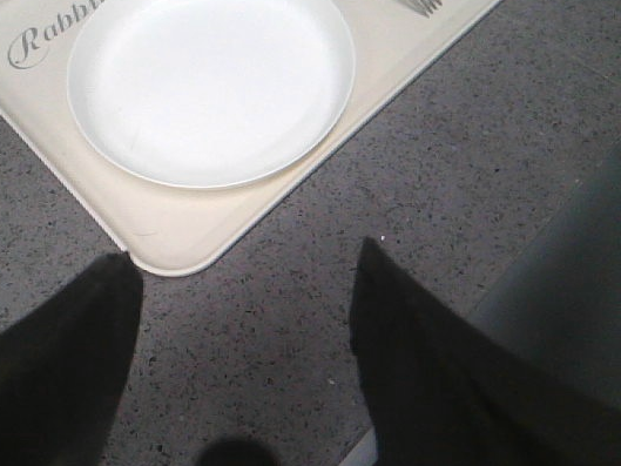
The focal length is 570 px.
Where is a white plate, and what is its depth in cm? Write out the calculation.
Location: (213, 68)
Endpoints: (68, 72), (353, 72)
Size in the image = 353 - 68 = 285 px
True size: about 18.3 cm
Depth = focal length * true size / size in the image = 570 * 18.3 / 285 = 36.6 cm
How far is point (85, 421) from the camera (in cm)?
9.3
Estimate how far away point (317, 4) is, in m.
0.391
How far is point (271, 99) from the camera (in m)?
0.370
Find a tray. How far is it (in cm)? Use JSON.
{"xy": [12, 39], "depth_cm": 41.5}
